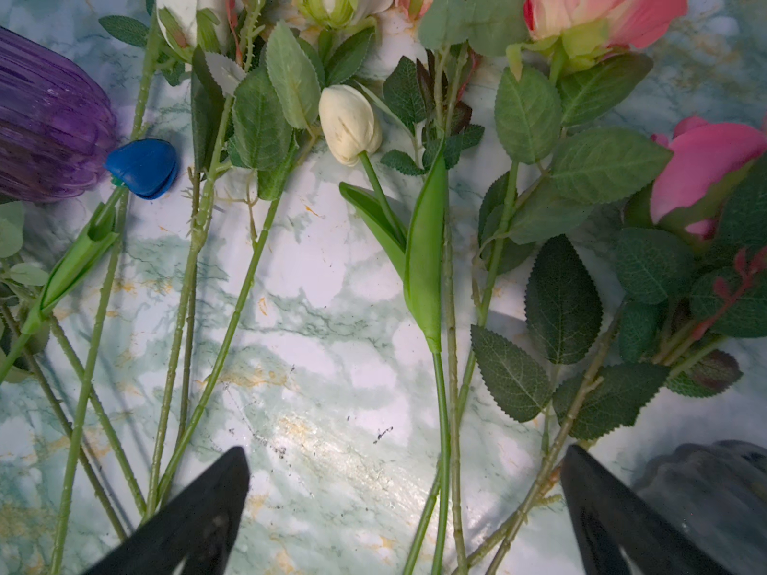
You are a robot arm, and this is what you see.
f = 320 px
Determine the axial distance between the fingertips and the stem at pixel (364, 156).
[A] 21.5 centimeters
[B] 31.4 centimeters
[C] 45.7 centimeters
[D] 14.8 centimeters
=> [D]
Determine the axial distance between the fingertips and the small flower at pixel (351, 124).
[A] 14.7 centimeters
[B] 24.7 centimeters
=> [A]
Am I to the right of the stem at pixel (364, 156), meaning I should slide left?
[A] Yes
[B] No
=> [A]
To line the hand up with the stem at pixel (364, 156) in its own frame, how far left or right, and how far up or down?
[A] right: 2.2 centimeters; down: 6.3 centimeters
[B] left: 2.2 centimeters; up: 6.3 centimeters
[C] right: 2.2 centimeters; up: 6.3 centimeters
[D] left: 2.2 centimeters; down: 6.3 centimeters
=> [B]
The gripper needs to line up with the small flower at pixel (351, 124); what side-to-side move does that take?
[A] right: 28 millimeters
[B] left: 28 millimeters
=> [B]
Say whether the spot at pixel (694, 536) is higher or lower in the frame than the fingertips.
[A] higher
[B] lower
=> [B]
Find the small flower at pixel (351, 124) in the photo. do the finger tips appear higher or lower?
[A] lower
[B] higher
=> [A]
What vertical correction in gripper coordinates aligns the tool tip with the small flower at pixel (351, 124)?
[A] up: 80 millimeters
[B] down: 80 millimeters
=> [A]
